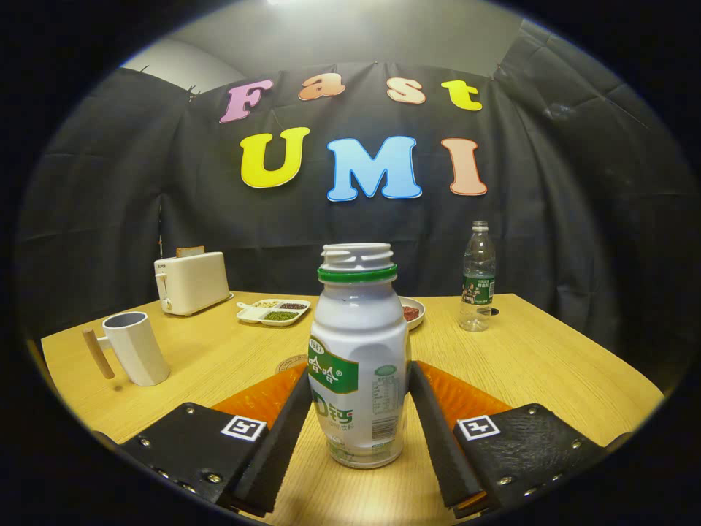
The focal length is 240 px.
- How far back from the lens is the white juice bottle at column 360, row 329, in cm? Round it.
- The range from the camera to the white juice bottle at column 360, row 329 is 10 centimeters.
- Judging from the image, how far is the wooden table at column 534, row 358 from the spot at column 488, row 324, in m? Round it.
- The distance from the wooden table at column 534, row 358 to the spot at column 488, row 324 is 0.17 meters.
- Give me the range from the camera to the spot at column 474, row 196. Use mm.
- The spot at column 474, row 196 appears at a camera distance of 852 millimeters.
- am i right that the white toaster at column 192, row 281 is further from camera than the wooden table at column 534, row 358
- Yep
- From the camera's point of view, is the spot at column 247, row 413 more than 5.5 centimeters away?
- Yep
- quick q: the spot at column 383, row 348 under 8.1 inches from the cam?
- Yep
